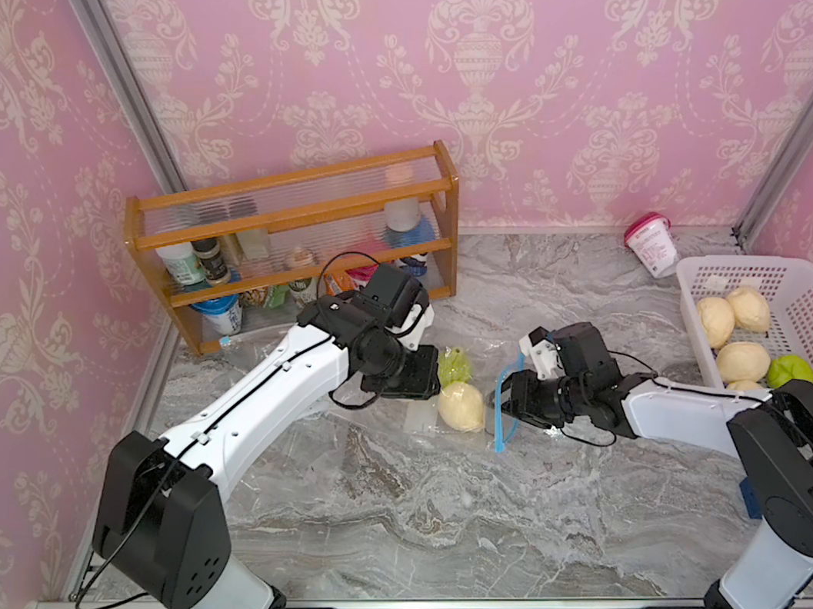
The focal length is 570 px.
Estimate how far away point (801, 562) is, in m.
0.52
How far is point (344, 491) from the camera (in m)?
0.88
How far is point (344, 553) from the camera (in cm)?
82.6
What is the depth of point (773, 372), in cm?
95.2
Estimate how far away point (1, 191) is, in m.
0.72
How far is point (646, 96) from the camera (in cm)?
100.8
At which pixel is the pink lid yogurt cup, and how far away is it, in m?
(648, 234), 1.134 m
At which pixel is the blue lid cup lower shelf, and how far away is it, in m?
(224, 314), 0.978 m
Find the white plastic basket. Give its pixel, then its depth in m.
(807, 321), 1.029 m
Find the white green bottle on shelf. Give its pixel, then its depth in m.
(181, 261), 0.904 m
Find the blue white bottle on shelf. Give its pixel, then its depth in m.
(406, 226), 1.018 m
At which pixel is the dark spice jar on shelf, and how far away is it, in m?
(208, 248), 0.883 m
